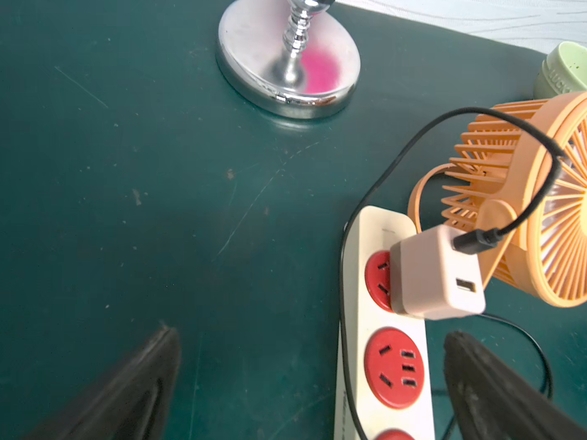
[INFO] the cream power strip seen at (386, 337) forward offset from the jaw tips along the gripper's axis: 0.043 metres.
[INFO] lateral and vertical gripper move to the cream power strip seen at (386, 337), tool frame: Right: 0.042 metres and down: 0.054 metres.
